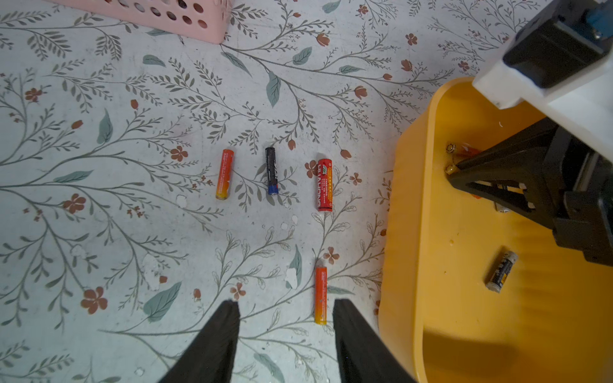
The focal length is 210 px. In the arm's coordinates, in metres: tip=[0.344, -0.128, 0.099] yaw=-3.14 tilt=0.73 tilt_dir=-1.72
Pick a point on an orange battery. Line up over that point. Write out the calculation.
Orange battery: at (321, 295)
Going straight down, the gripper lands at: (277, 280)
Offset right in the picture ≈ 0.037 m
Offset up in the picture ≈ -0.012 m
Picture right, in the arm's axes = (cos(yaw), sin(yaw)) = (cos(-3.14), sin(-3.14)) = (-1.000, -0.002)
Picture up, in the arm's axes = (-sin(yaw), cos(yaw)) = (0.002, -1.000)
Move = offset right × picture right + offset up × picture up = 0.037 × (-1.000, -0.002) + (-0.012) × (0.002, -1.000) = (-0.037, 0.012) m
New position = tip + move = (0.344, -0.128) + (-0.037, 0.012) = (0.307, -0.116) m
Distance to move = √((-0.037)² + 0.012²) = 0.039 m
Lined up before the move (within 0.02 m)? 0.039 ≥ 0.02, so no
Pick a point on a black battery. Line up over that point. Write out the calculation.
Black battery: at (501, 271)
Going straight down, the gripper lands at: (277, 280)
Offset right in the picture ≈ 0.211 m
Offset up in the picture ≈ 0.005 m
Picture right, in the arm's axes = (cos(yaw), sin(yaw)) = (cos(-3.14), sin(-3.14)) = (-1.000, -0.002)
Picture up, in the arm's axes = (-sin(yaw), cos(yaw)) = (0.002, -1.000)
Move = offset right × picture right + offset up × picture up = 0.211 × (-1.000, -0.002) + 0.005 × (0.002, -1.000) = (-0.211, -0.005) m
New position = tip + move = (0.344, -0.128) + (-0.211, -0.005) = (0.133, -0.133) m
Distance to move = √((-0.211)² + (-0.005)²) = 0.211 m
Lined up before the move (within 0.02 m)? 0.211 ≥ 0.02, so no
